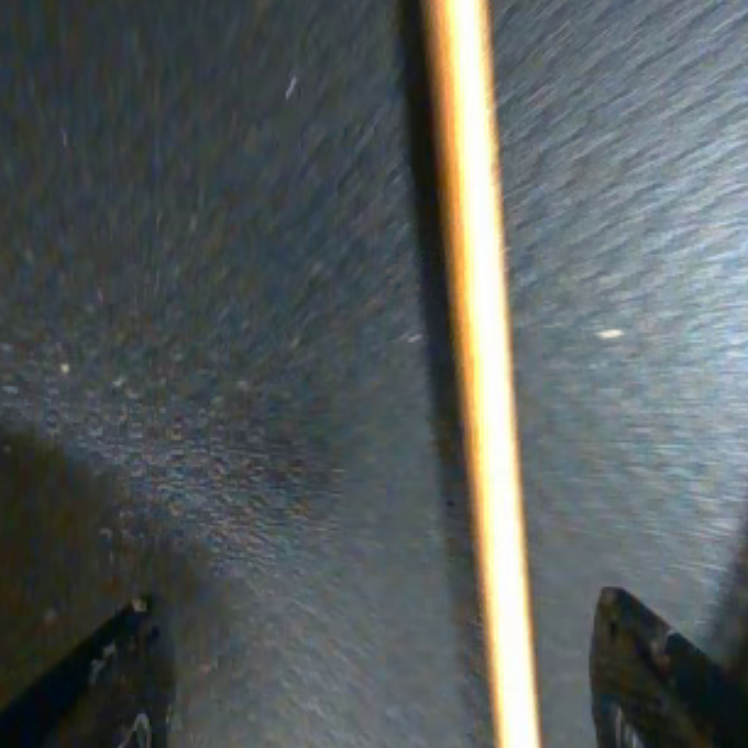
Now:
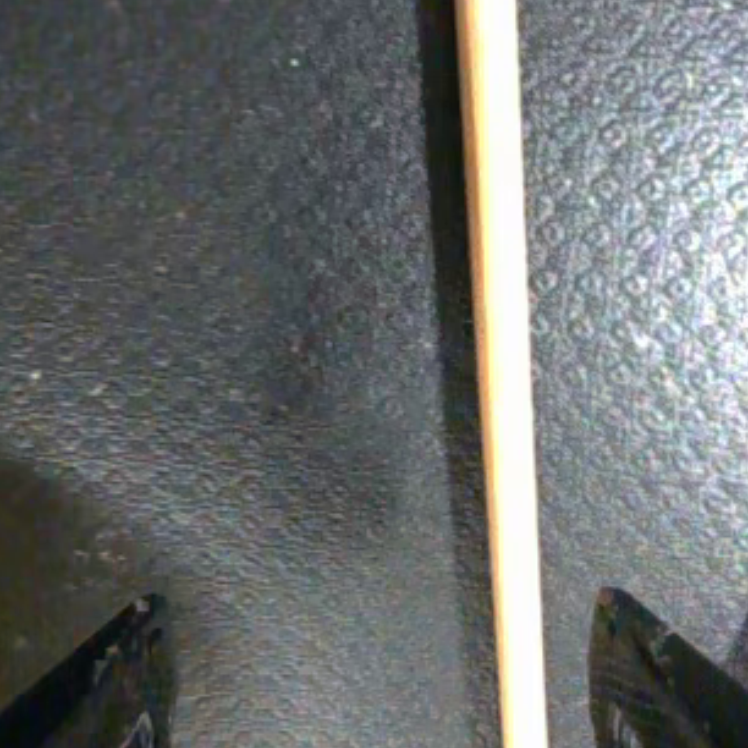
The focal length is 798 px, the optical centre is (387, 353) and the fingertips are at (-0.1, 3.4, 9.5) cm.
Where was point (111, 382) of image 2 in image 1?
[132, 374]
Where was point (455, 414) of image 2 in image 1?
[442, 401]
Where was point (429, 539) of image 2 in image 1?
[421, 518]
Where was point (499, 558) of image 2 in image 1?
[488, 543]
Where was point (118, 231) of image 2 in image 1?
[138, 237]
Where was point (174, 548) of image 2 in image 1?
[189, 526]
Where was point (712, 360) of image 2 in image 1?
[678, 350]
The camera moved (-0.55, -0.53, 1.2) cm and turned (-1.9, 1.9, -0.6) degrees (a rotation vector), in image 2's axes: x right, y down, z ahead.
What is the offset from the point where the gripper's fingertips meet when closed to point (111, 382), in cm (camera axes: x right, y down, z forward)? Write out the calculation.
Match in image 1: (132, 374)
Lens distortion: small
Without the rotation = (132, 374) rotated by (1.9, -1.9, 0.6) degrees = (103, 345)
Shift in y = 345 - 382 = -37 px
Pixels from centre = 345 - 353 = -8 px
Depth = (focal length * move down - pixels from centre * move ahead) / shift = (798 * (-0.53) - (-8) * 1.2) / (-37) = (-422.94 - (-9.6)) / (-37) = -413.34 / (-37) = 11.2 cm
Right of the camera = (x - centre x) * depth / focal length = (111 - 387) * 11.2 / 798 = -3.9 cm
Down from the camera = (y - centre y) * depth / focal length = (382 - 353) * 11.2 / 798 = 0.4 cm
Offset = (right, down, depth) - fingertips = (-3.9, 0.4, 11.2) - (-0.1, 3.4, 9.5) = (-3.8, -3.0, 1.7) cm
Would closing now pinch that exact spot? no
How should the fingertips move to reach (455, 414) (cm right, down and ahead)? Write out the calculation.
Match in image 1: (442, 401)
Lens distortion: small
Without the rotation = (442, 401) rotated by (1.9, -1.9, 0.6) degrees = (415, 375)
Shift in x = 415 - 455 = -40 px
Pixels from centre = 415 - 387 = 28 px
Depth = (focal length * move right - pixels from centre * move ahead) / shift = (798 * (-0.55) - 28 * 1.2) / (-40) = (-438.9 - 33.6) / (-40) = -472.5 / (-40) = 11.8 cm
Right of the camera = (x - centre x) * depth / focal length = (455 - 387) * 11.8 / 798 = 1.0 cm
Down from the camera = (y - centre y) * depth / focal length = (414 - 353) * 11.8 / 798 = 0.9 cm
Offset = (right, down, depth) - fingertips = (1.0, 0.9, 11.8) - (-0.1, 3.4, 9.5) = (1.1, -2.5, 2.3) cm
Would closing now pinch that exact spot? no
